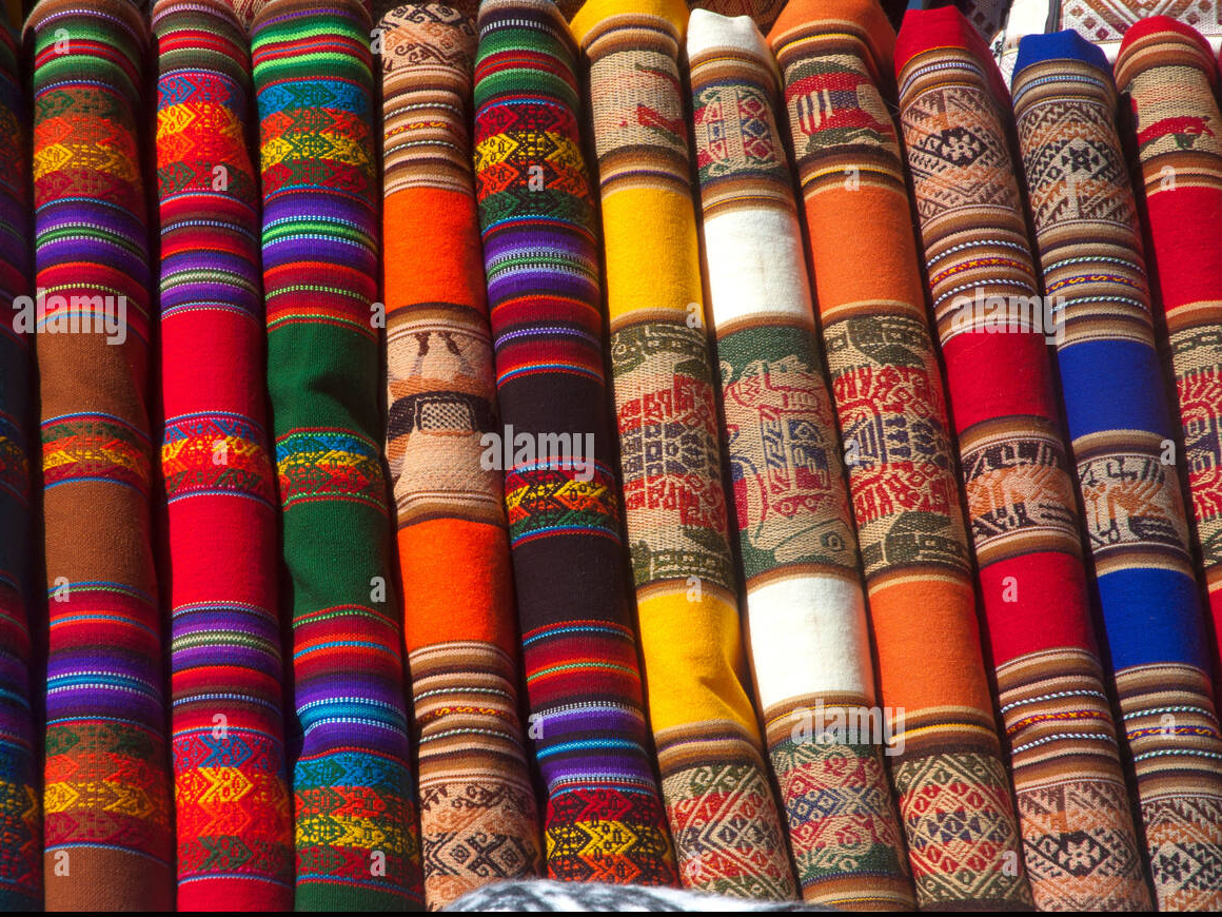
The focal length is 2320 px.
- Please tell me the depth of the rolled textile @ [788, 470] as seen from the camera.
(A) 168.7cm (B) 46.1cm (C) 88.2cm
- (A)
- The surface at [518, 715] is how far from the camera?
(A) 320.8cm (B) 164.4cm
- (B)
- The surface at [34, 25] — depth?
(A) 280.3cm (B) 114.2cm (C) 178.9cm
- (C)
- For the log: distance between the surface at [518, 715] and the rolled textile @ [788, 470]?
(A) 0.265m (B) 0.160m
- (A)
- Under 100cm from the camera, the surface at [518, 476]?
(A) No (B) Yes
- (A)
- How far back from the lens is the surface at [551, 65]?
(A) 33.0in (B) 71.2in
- (B)
